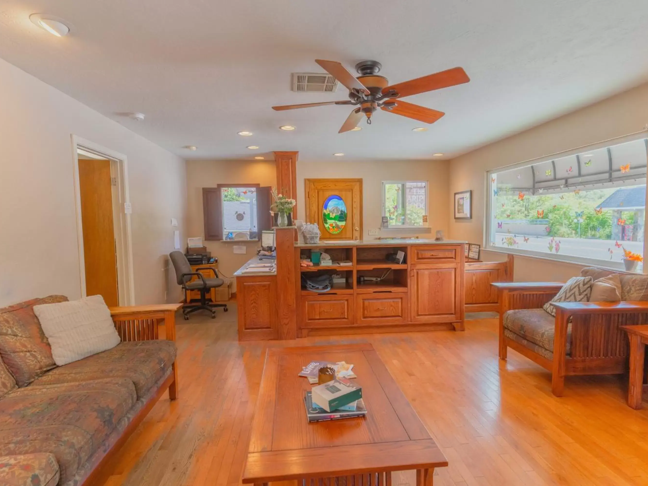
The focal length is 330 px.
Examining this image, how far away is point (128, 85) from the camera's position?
8.50 ft

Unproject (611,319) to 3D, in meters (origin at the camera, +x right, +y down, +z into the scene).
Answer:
(2.16, 0.57, 2.41)

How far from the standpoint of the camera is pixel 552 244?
12.7ft

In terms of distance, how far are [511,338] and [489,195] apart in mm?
2780

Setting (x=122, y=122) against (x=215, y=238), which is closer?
(x=122, y=122)

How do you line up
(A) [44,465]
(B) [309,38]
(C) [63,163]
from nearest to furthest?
(A) [44,465] < (B) [309,38] < (C) [63,163]

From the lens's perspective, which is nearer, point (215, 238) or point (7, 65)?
point (7, 65)

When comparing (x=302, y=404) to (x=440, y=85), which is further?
(x=440, y=85)

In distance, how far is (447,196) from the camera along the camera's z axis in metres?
6.37

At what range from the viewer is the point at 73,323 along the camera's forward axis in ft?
7.01

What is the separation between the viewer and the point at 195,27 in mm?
1855

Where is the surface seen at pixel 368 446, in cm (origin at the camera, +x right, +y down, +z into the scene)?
(18, 79, 126)

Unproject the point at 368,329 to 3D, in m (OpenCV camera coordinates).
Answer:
(0.54, 1.03, 3.88)

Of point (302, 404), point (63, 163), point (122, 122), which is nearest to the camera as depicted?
point (302, 404)

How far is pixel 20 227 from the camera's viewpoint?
2.26 meters

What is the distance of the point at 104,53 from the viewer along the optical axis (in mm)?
2111

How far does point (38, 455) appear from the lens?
1.21 meters

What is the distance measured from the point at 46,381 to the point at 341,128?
106 inches

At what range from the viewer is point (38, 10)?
1676 millimetres

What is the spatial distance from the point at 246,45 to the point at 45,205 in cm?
192

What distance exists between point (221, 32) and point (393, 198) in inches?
191

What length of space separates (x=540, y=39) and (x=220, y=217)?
16.7ft

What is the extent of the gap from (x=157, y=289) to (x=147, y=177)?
4.95 ft
